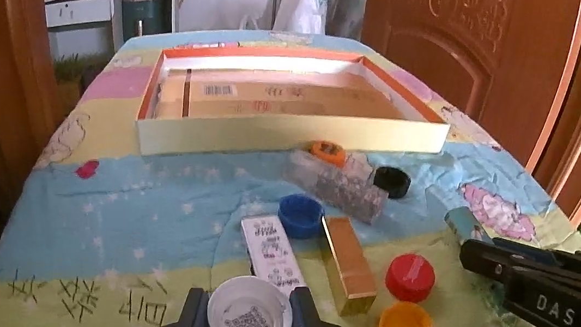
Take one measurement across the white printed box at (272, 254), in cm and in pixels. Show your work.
True size ≈ 2.6 cm
Edge pixels: (251, 263), (292, 246)
Apparent size = √((292 − 251)² + (263 − 246)²) = 44 px
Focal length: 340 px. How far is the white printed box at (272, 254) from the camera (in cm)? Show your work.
Depth = focal length × true size ÷ apparent size = 340 × 2.6 ÷ 44 = 20.1 cm
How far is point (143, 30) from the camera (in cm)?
157.5
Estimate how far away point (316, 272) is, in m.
0.192
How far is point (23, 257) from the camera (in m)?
0.178
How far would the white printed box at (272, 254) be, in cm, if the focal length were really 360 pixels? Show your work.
Depth = focal length × true size ÷ apparent size = 360 × 2.6 ÷ 44 = 21.3 cm
